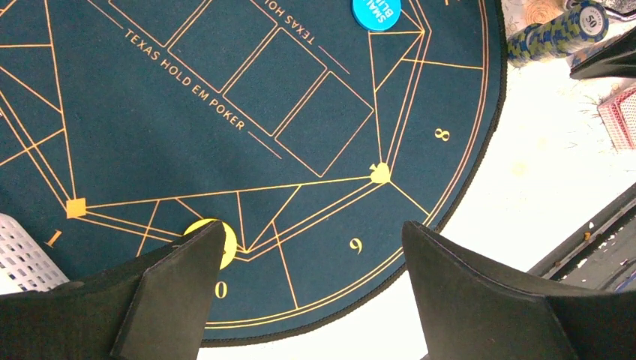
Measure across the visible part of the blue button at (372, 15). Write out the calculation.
Physical size: about 4.6 cm
Opposite edges: (354, 15), (399, 15)
Size in the image = 399 - 354 = 45 px
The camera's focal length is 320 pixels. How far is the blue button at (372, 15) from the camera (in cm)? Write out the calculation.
Distance from the camera = focal length * physical size / size in the image = 320 * 4.6 / 45 = 32.7 cm
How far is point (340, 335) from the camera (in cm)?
33.9
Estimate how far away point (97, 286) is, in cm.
7.1
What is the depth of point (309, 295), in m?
0.327
